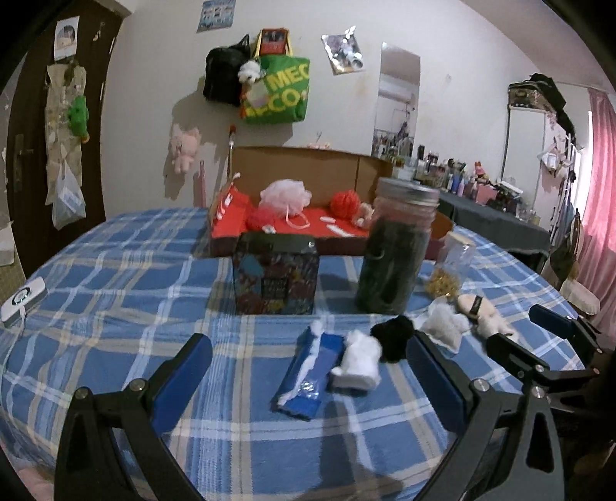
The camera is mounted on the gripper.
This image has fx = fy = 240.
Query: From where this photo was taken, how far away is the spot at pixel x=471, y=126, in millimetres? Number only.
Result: 1243
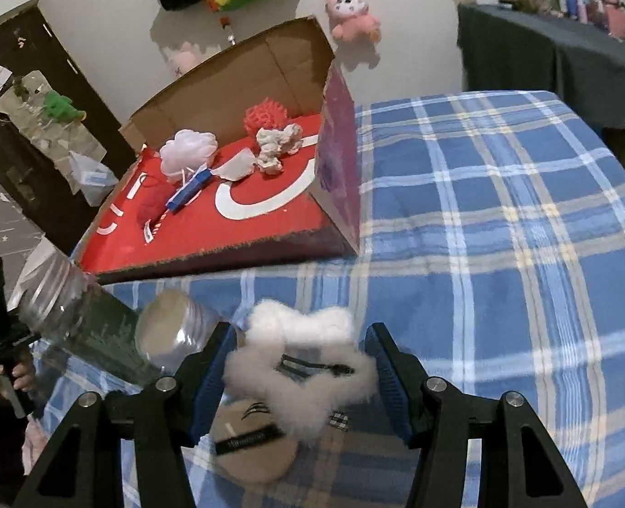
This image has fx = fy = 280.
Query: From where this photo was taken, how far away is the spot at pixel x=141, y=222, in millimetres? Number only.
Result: 345
